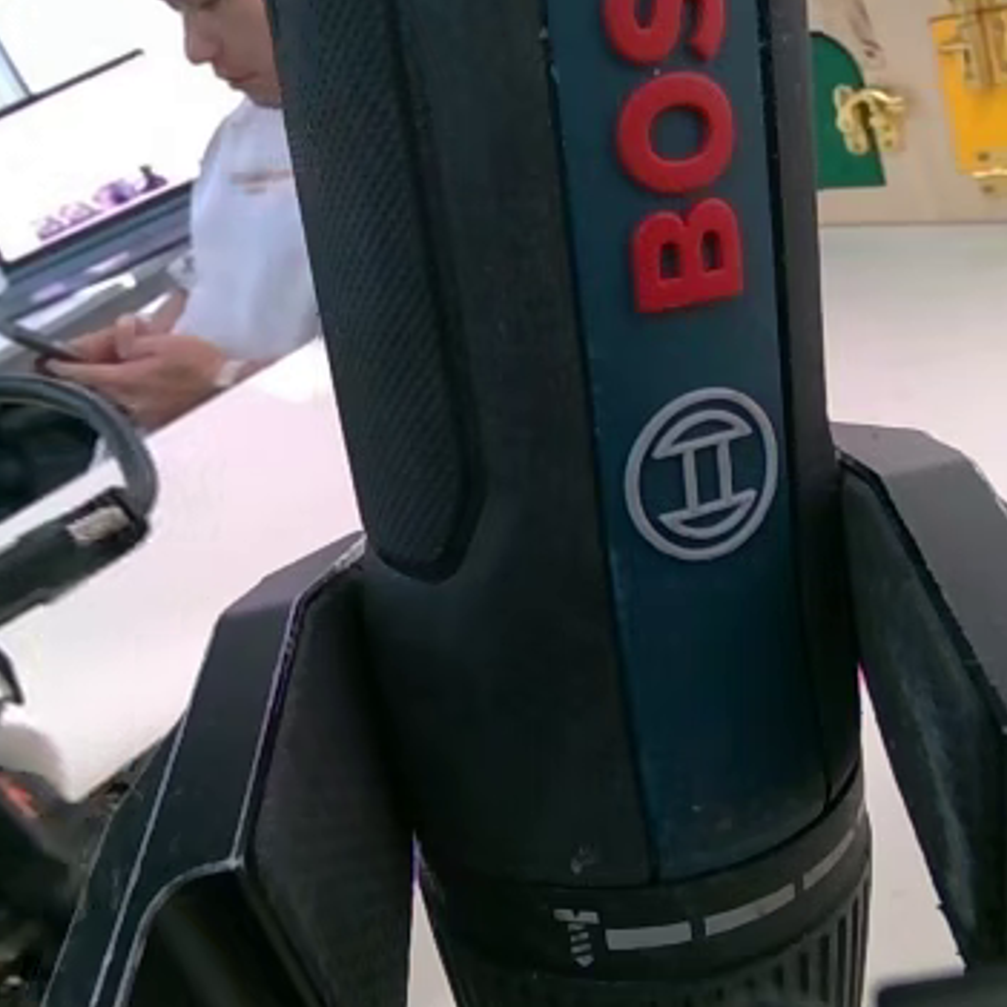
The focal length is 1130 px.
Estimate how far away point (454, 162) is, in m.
0.064
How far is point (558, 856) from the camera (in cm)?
8.0
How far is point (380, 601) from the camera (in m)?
0.080
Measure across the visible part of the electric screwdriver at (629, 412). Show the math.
Physical size: about 3.2 cm
Edges: (345, 434), (822, 398)
Apparent size = sqrt((822 - 345)^2 + (434 - 398)^2) = 478 px
